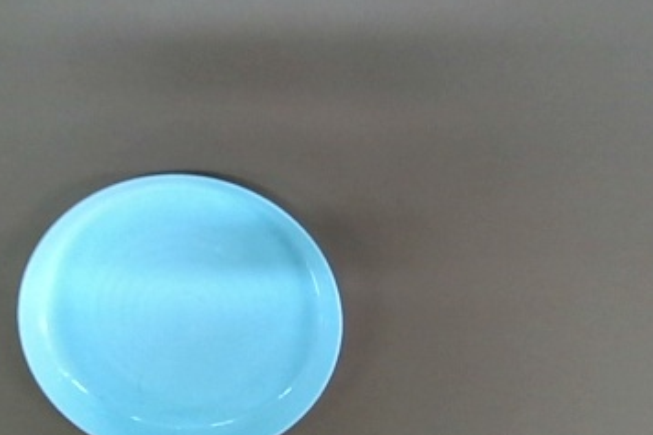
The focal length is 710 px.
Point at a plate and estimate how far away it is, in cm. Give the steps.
Pixel: (182, 314)
Edge pixels: (19, 318), (342, 318)
Span in pixels = 342 - 19 = 323 px
Actual span ≈ 19.0 cm
Distance = focal length × actual span / span in pixels = 710 × 19.0 / 323 = 41.8 cm
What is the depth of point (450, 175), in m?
0.401
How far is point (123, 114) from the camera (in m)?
0.386
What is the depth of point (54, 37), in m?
0.372
